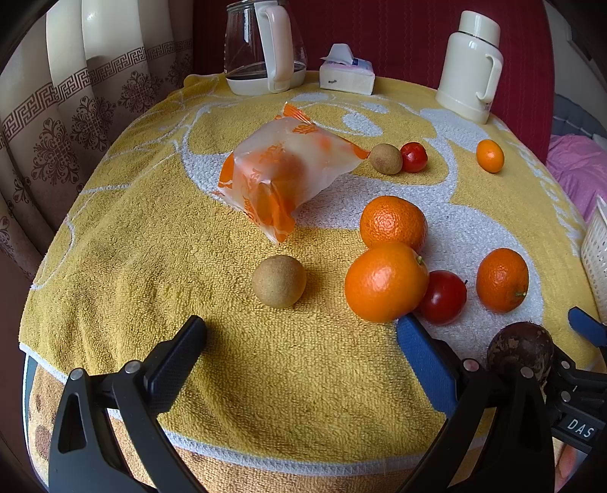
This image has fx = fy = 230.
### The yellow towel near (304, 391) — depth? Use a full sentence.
The camera sees the yellow towel near (304, 391) at a depth of 92 mm.

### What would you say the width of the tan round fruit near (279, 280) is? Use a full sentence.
The tan round fruit near (279, 280) measures 26 mm across.

